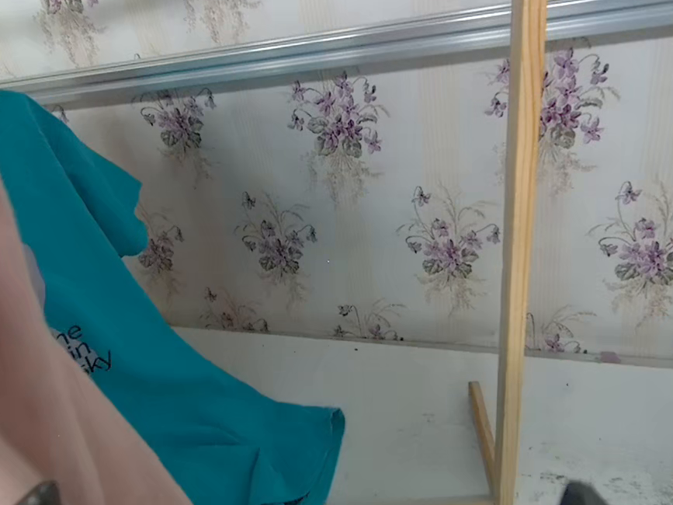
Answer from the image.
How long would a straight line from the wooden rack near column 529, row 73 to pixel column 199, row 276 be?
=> approximately 61.5 centimetres
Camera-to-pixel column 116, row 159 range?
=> approximately 72.3 centimetres
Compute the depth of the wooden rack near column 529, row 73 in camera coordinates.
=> approximately 28.9 centimetres
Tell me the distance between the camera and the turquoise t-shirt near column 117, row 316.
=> approximately 54.7 centimetres
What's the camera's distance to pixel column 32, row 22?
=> approximately 63.2 centimetres
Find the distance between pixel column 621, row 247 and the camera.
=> approximately 61.4 centimetres
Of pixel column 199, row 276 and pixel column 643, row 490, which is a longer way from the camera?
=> pixel column 199, row 276
